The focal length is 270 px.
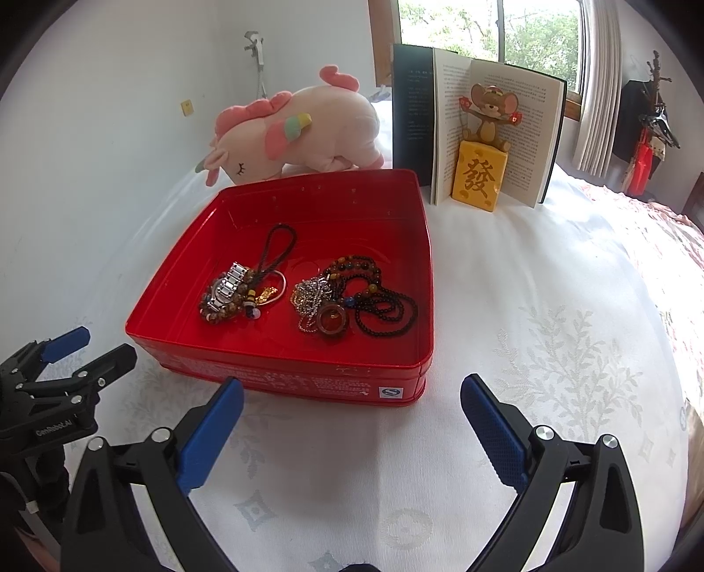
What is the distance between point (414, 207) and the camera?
0.870 ft

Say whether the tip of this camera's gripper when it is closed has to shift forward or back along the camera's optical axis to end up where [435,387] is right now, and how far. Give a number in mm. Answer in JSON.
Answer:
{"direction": "forward", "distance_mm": 58}

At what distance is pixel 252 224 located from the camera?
35.3 cm

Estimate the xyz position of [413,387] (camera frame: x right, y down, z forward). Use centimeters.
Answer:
(3.8, 5.3, 15.5)

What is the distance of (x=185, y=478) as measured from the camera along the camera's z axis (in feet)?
0.18

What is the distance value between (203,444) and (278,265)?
9.55 inches

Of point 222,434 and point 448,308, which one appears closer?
point 222,434

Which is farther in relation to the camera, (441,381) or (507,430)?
(441,381)

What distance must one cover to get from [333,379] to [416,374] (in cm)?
4.9

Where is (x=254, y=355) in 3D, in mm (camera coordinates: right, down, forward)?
(-55, 32, 147)

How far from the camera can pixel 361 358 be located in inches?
8.40

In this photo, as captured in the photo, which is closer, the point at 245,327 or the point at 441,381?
the point at 441,381

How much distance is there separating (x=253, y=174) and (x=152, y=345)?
0.33 meters

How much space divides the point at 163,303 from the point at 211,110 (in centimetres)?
164.2

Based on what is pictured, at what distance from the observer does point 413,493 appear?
0.14 m

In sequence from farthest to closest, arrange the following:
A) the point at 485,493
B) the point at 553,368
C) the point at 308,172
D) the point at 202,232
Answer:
the point at 308,172, the point at 202,232, the point at 553,368, the point at 485,493

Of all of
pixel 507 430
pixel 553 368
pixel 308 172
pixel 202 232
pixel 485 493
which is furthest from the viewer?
pixel 308 172

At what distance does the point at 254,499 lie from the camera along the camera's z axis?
0.481ft

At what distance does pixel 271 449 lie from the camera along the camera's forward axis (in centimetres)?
17.2

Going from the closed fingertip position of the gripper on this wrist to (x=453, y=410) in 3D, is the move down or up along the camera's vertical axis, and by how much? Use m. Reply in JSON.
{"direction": "down", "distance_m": 0.043}

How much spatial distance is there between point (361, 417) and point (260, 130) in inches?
16.13

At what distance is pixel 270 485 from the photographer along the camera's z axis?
15.3 centimetres

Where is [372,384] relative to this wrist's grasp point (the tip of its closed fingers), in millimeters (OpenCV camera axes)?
(12, 13, 23)

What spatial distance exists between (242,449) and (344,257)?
0.685 feet

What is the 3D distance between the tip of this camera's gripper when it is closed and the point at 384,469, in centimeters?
8.4

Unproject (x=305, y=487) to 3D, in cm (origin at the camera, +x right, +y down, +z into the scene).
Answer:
(-3.1, 12.9, 15.2)

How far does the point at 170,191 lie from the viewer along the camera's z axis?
0.55 meters
